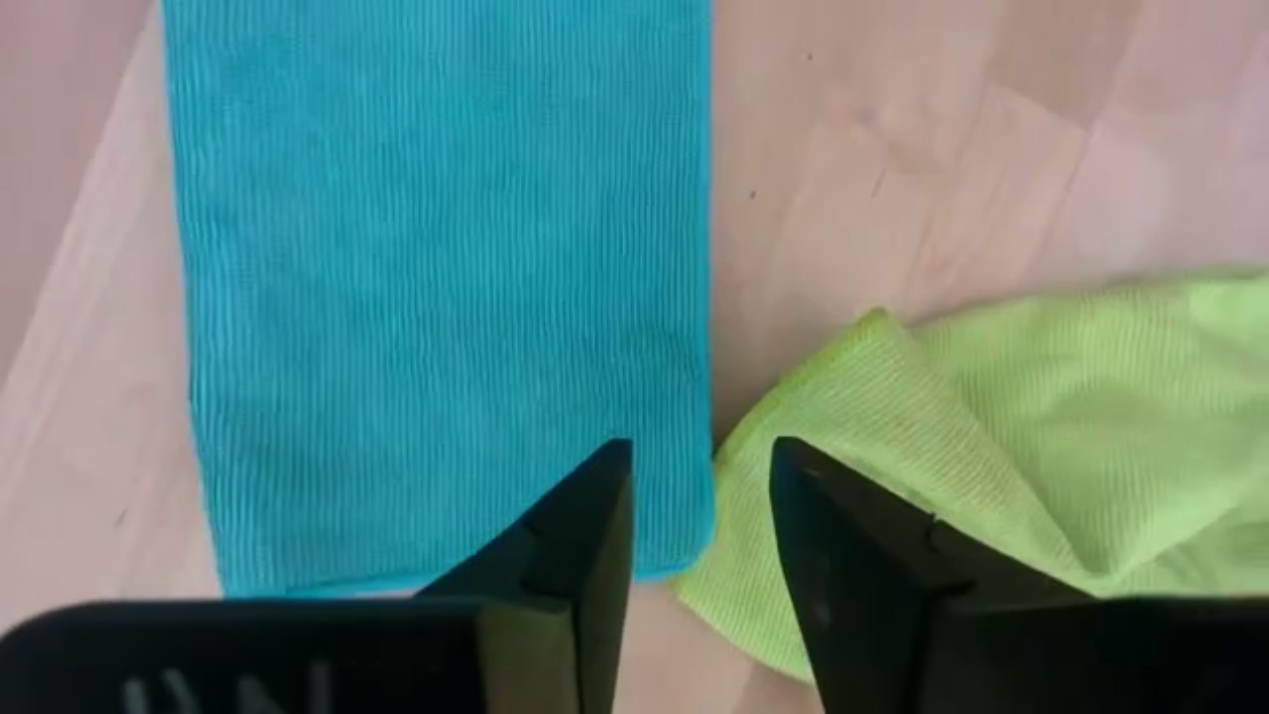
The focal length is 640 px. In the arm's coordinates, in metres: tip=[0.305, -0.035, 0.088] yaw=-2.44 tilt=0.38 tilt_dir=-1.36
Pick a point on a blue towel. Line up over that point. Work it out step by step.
Blue towel: pixel (443, 161)
Where the gripper would land: (620, 423)
Gap right in the image ≈ -0.051 m
Gap up in the image ≈ 0.076 m
Image right, in the arm's axes = (cos(yaw), sin(yaw)) = (cos(-2.44), sin(-2.44)) = (-0.764, -0.645)
Image up, in the arm's axes = (-sin(yaw), cos(yaw)) = (0.645, -0.764)
Move = gap right × image right + gap up × image up = -0.051 × (-0.764, -0.645) + 0.076 × (0.645, -0.764) = (0.088, -0.025) m
Target = tip + move = (0.305, -0.035) + (0.088, -0.025) = (0.393, -0.060) m
Length of the move = √(0.088² + (-0.025)²) = 0.091 m
Already lined up (within 0.02 m)? 0.091 ≥ 0.02, so no
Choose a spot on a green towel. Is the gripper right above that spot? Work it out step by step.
Green towel: pixel (1055, 415)
Where the gripper would land: (620, 423)
Gap right in the image ≈ 0.134 m
Gap up in the image ≈ 0.002 m
Image right, in the arm's axes = (cos(yaw), sin(yaw)) = (cos(-2.44), sin(-2.44)) = (-0.764, -0.645)
Image up, in the arm's axes = (-sin(yaw), cos(yaw)) = (0.645, -0.764)
Move = gap right × image right + gap up × image up = 0.134 × (-0.764, -0.645) + 0.002 × (0.645, -0.764) = (-0.101, -0.088) m
Target = tip + move = (0.305, -0.035) + (-0.101, -0.088) = (0.204, -0.123) m
Length of the move = √((-0.101)² + (-0.088)²) = 0.134 m
Lined up (within 0.02 m)? 0.134 ≥ 0.02, so no
